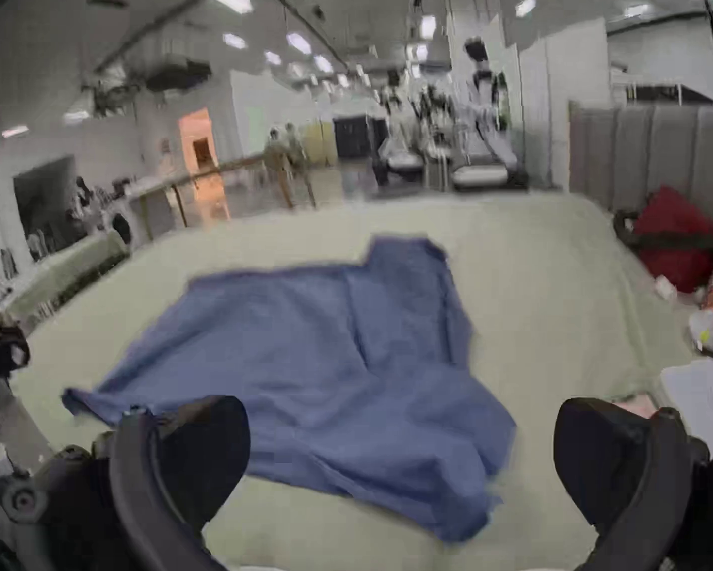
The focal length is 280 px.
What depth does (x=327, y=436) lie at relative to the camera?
26.1 cm

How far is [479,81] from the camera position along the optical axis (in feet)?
5.71

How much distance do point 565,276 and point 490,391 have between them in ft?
0.98

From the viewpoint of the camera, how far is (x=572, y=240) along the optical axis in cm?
52.0

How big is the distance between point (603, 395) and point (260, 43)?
9566 mm

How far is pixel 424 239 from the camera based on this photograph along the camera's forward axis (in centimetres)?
55.4

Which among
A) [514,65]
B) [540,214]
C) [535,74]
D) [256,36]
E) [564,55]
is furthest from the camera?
[256,36]

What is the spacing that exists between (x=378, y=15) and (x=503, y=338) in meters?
9.30

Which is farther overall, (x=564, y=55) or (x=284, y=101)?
(x=284, y=101)

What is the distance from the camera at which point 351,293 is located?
19.16 inches

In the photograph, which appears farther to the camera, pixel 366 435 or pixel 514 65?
pixel 514 65

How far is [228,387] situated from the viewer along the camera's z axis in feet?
1.15

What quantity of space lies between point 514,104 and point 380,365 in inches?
170.15

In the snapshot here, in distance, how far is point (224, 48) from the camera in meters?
5.83

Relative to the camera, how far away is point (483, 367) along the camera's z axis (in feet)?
1.00

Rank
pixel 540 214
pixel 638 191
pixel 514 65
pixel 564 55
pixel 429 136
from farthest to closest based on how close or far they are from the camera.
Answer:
1. pixel 429 136
2. pixel 514 65
3. pixel 564 55
4. pixel 540 214
5. pixel 638 191

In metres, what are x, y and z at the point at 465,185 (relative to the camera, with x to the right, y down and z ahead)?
(0.927, -0.863, 2.230)

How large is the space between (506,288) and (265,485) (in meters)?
0.44

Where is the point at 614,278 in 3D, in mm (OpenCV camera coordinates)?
(460, -5, 368)

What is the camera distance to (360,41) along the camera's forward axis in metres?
6.22

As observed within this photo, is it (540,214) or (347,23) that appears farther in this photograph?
(347,23)

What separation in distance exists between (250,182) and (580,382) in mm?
7673

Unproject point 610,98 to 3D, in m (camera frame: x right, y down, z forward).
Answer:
(1.998, -1.524, 1.301)
